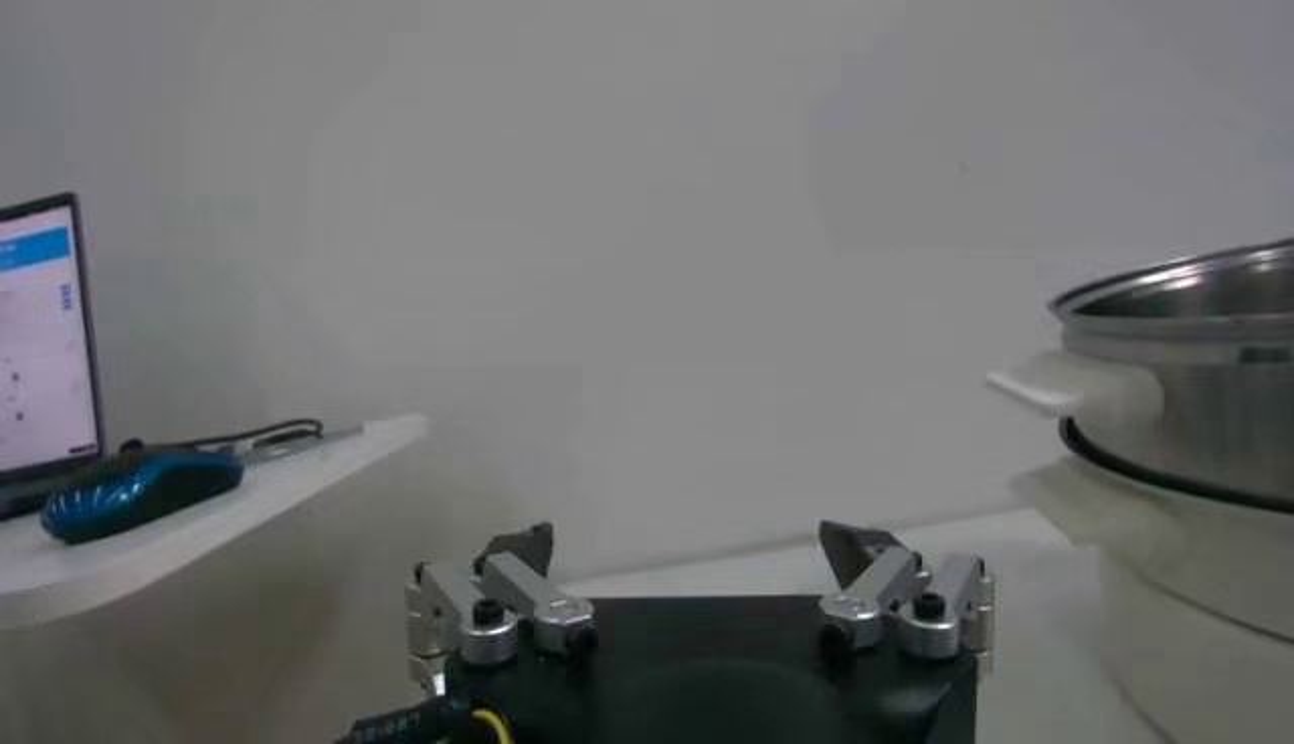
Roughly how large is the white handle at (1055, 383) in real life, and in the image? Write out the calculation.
Physical span ≈ 8.2 cm
Opposite edges: (996, 372), (1161, 404)
Span in pixels = √((1161 − 996)² + (404 − 372)²) = 168 px
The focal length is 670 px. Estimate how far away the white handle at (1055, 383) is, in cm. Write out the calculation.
Distance = focal length × physical span / span in pixels = 670 × 8.2 / 168 = 32.7 cm
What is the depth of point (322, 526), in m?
0.726
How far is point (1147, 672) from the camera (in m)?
0.327
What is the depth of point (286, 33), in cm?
64.3
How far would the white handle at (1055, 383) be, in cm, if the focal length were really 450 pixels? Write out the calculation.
Distance = focal length × physical span / span in pixels = 450 × 8.2 / 168 = 22.0 cm
